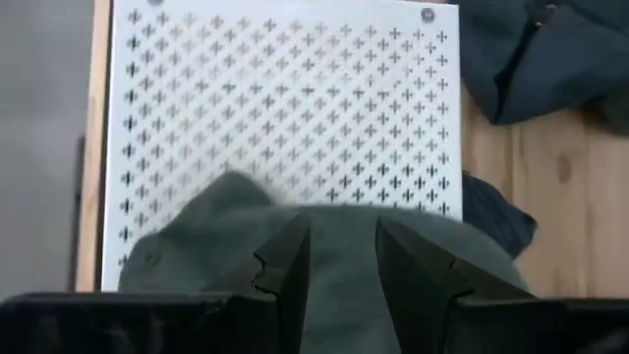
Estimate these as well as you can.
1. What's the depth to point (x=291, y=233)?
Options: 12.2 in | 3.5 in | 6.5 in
3.5 in
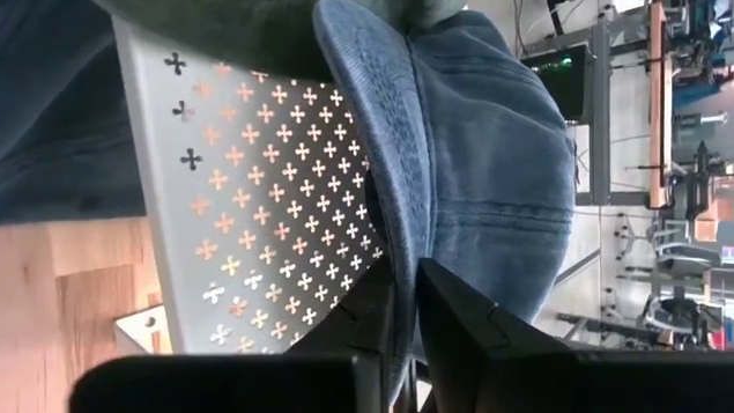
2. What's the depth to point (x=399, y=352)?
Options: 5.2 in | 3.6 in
3.6 in
